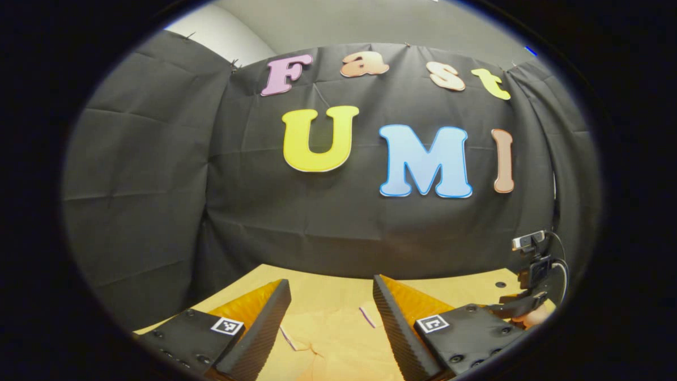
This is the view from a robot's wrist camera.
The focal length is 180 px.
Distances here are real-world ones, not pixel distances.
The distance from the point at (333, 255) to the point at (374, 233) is 20 centimetres.
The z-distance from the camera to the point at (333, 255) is 69 centimetres.
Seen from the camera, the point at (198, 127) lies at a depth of 80 centimetres.
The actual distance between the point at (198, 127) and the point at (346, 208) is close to 104 centimetres.
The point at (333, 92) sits 77 centimetres from the camera.
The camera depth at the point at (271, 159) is 78 centimetres.
